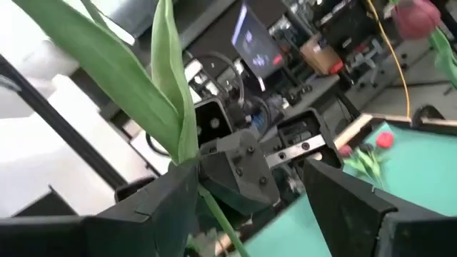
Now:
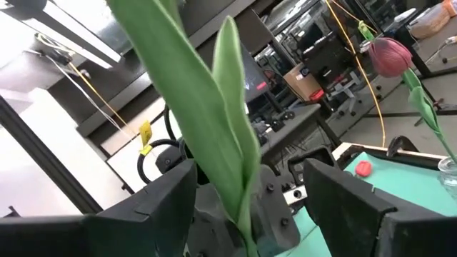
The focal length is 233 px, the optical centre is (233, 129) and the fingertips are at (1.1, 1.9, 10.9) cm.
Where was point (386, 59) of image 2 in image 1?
[411, 20]
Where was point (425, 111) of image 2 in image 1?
[453, 74]
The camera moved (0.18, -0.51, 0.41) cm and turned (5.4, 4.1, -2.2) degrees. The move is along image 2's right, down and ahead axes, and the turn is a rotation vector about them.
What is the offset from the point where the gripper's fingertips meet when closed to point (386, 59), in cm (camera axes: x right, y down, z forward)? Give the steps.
Match in image 1: (411, 20)
Lens distortion: small
Without the rotation = (411, 20) rotated by (-5.4, -4.1, 2.2) degrees = (384, 56)
Shift in y = 56 - 59 = -3 px, too small to triangulate
Depth by eye ~ 24.4 cm
Right of the camera ~ 16.3 cm
Down from the camera ~ -7.4 cm
Offset = (right, down, depth) - fingertips = (16.3, -7.4, 24.4) - (1.1, 1.9, 10.9) = (15.2, -9.3, 13.5) cm
If I closed now, would that point be between the fingertips? no
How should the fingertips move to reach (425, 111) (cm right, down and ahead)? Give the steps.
Match in image 1: (453, 74)
Lens distortion: small
Without the rotation = (453, 74) rotated by (-5.4, -4.1, 2.2) degrees = (422, 107)
Shift in y = 107 - 111 = -4 px, too small to triangulate
Depth by eye ~ 26.7 cm
Right of the camera ~ 22.3 cm
Down from the camera ~ -2.0 cm
Offset = (right, down, depth) - fingertips = (22.3, -2.0, 26.7) - (1.1, 1.9, 10.9) = (21.2, -3.9, 15.8) cm
If I closed now, would that point be between the fingertips? no
